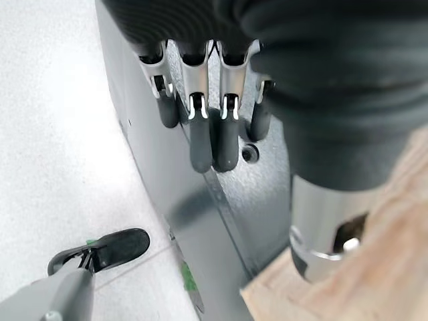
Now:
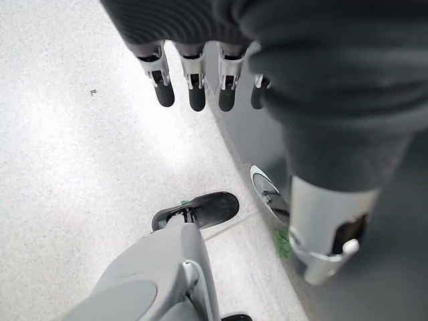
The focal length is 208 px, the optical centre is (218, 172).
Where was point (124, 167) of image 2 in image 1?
[21, 205]
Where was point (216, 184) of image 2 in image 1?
[128, 220]
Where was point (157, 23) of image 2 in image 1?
on the gripper
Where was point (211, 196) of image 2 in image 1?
[120, 234]
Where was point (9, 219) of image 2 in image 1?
out of view
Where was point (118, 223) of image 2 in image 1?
[7, 267]
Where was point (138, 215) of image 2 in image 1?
[33, 258]
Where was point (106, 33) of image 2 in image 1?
[18, 64]
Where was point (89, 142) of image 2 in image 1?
out of view
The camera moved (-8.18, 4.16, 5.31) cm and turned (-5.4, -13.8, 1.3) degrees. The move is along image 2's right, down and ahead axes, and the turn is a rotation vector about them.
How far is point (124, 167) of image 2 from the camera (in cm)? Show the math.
Same point in image 1: (21, 205)
Lens distortion: small
Without the rotation = (21, 205) rotated by (5.4, 13.8, -1.3) degrees = (101, 184)
Disparity in x = 101 - 124 = -23 px
Pixels from centre = 101 - 218 = -117 px
Depth = (focal length × move right - pixels from centre × move ahead) / disparity = (208 × (-8.18) - (-117) × 5.31) / (-23) = (-1701.44 - (-621.27)) / (-23) = -1080.17 / (-23) = 47.0 cm
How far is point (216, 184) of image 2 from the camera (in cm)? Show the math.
Same point in image 1: (128, 220)
Lens distortion: small
Without the rotation = (128, 220) rotated by (5.4, 13.8, -1.3) degrees = (185, 198)
Disparity in x = 185 - 216 = -31 px
Pixels from centre = 185 - 218 = -33 px
Depth = (focal length × move right - pixels from centre × move ahead) / disparity = (208 × (-8.18) - (-33) × 5.31) / (-31) = (-1701.44 - (-175.23)) / (-31) = -1526.21 / (-31) = 49.2 cm
